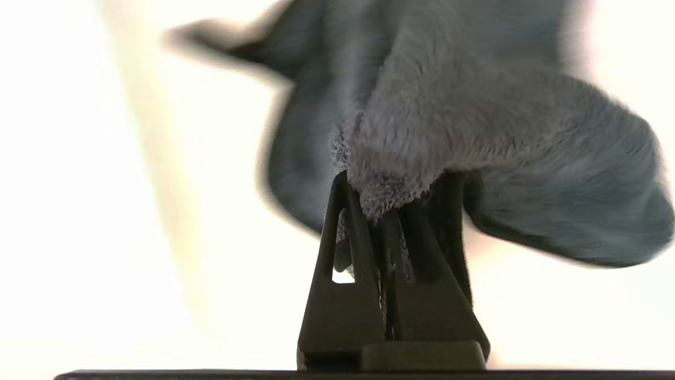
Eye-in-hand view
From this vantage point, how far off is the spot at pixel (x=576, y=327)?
7.4 inches

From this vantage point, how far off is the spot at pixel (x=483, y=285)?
7.6 inches

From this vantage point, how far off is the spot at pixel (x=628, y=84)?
5.7 inches

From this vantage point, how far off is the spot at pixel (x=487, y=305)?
7.7 inches

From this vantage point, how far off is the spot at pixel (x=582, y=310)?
7.2 inches

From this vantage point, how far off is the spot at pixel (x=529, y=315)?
7.6 inches

